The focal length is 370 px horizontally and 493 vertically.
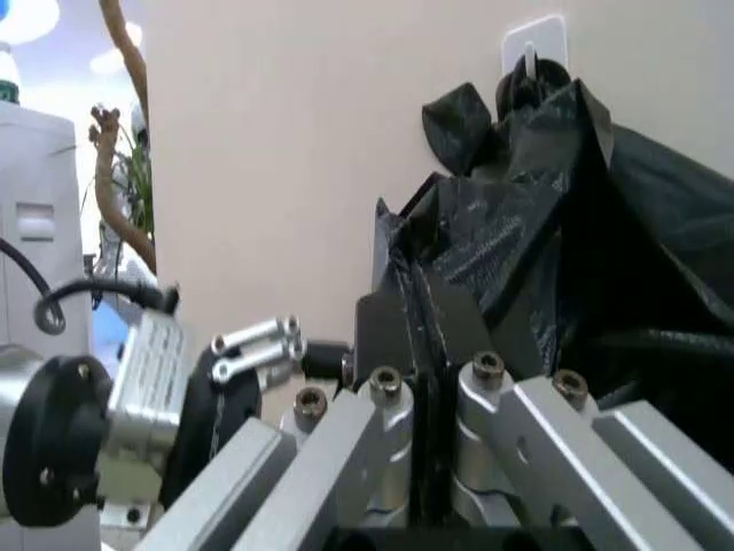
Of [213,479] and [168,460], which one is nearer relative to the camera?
[213,479]

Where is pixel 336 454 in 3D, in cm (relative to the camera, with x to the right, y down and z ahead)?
(-0.5, 2.4, 6.8)

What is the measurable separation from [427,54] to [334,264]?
0.188 meters

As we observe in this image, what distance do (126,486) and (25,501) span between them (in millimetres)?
52

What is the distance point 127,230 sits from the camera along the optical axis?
970 millimetres

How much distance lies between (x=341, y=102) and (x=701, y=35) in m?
0.301

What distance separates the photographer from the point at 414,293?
128 millimetres

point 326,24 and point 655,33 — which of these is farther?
point 326,24

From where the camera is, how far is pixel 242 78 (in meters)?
0.485

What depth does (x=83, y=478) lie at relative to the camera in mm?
193

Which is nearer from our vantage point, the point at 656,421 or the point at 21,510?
the point at 656,421

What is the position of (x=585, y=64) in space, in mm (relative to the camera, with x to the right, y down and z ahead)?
(177, -127, 294)

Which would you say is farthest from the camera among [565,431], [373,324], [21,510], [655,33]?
[655,33]

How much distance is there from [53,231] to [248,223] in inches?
31.10

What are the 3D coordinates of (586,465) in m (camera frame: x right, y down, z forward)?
(0.037, 0.023, 0.061)

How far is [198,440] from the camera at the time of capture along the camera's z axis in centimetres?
19.4

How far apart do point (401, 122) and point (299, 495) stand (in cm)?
35.0

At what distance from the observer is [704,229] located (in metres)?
0.235

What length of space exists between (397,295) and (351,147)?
30.4 cm

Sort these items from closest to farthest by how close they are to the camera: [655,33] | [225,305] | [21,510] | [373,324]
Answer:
[373,324] → [21,510] → [655,33] → [225,305]

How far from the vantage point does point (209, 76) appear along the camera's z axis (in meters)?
0.517

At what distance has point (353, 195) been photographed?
0.407m

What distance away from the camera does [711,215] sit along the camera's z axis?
0.236m
